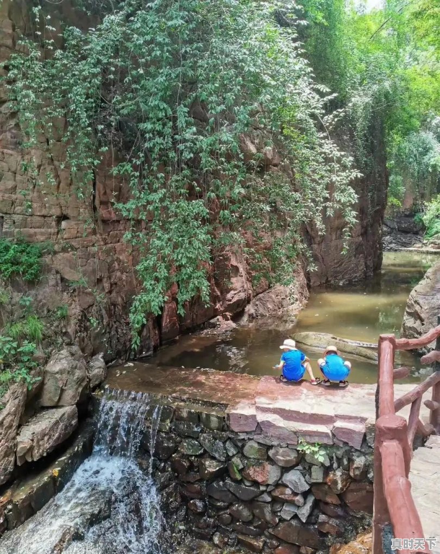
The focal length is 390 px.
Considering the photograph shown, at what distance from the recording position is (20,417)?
5.35 metres

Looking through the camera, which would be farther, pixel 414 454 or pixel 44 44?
pixel 44 44

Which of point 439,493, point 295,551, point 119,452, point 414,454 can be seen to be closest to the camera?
point 439,493

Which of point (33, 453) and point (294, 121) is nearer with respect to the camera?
point (33, 453)

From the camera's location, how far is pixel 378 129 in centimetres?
1811

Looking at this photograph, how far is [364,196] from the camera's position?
1891 centimetres

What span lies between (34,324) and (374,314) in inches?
390

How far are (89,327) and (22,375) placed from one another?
2012 mm

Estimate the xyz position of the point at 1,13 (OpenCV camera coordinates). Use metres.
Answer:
(-3.57, -4.30, 6.33)

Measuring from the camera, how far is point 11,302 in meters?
6.12

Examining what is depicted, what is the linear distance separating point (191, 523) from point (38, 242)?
5110 mm

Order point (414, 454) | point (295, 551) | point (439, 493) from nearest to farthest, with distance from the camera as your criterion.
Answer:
point (439, 493), point (414, 454), point (295, 551)

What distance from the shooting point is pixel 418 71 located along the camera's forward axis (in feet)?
61.9

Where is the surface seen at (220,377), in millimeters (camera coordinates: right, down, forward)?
(5, 1709, 6621)

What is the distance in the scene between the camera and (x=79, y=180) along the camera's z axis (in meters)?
7.20

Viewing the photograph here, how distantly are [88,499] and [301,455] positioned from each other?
9.45 ft

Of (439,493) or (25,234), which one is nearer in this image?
(439,493)

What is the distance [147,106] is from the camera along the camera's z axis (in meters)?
6.27

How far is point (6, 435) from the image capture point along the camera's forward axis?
16.3ft

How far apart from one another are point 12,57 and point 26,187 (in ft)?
6.67

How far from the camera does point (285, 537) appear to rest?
497 centimetres

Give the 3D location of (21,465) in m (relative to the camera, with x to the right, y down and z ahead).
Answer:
(-2.61, 2.47, 5.09)

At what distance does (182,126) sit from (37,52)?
257cm
